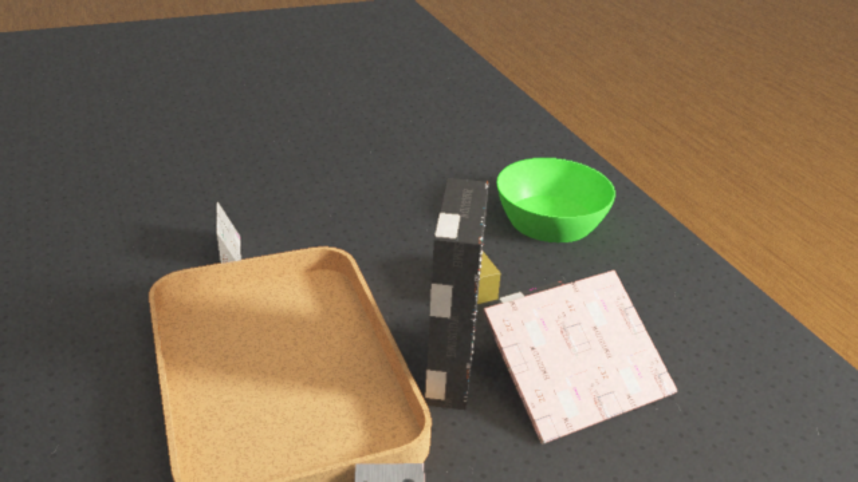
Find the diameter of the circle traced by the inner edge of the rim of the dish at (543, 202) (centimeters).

15 centimeters

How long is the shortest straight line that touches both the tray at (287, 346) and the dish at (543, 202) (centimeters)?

21 centimeters

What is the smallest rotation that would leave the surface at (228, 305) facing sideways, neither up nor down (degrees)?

90 degrees

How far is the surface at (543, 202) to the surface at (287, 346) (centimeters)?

43 centimeters

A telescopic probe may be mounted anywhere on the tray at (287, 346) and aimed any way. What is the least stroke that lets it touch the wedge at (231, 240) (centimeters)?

3 centimeters

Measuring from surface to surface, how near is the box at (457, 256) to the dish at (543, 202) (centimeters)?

19 centimeters

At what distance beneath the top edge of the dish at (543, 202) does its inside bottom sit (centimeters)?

5 centimeters

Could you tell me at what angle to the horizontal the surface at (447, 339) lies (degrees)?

90 degrees

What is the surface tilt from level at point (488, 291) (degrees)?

90 degrees

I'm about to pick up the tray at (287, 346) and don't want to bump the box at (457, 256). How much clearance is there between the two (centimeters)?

1 centimeter

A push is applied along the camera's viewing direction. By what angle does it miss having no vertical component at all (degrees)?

34 degrees

